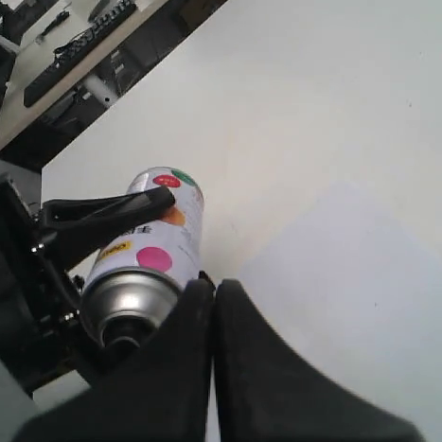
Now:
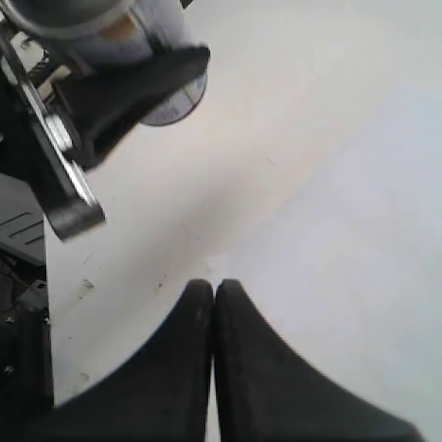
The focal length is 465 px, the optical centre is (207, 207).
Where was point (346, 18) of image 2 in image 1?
[312, 91]
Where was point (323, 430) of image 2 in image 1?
on the gripper
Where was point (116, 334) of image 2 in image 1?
hidden
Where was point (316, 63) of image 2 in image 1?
[281, 134]
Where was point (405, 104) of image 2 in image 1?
[342, 197]
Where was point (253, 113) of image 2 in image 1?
[223, 173]
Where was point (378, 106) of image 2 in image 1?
[322, 193]
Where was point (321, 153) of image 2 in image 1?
[271, 230]
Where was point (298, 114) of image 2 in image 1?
[259, 185]
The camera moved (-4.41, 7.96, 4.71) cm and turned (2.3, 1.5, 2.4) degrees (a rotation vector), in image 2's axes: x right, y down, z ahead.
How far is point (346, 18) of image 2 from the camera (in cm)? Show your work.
Match in image 1: (312, 91)
Lens distortion: small
Corrected for the turn = (312, 91) rotated by (-2.3, -1.5, -2.4) degrees = (294, 107)
Shift in y = 107 - 18 = 89 px
Pixels from centre = 107 - 207 = -100 px
Depth = (focal length * move down - pixels from centre * move ahead) / shift = (465 * 7.96 - (-100) * 4.71) / 89 = (3701.4 - (-471)) / 89 = 4172.4 / 89 = 46.9 cm
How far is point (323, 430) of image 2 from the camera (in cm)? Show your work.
Match in image 1: it moves with the camera, so can't triangulate
Estimated depth ≈ 5.4 cm
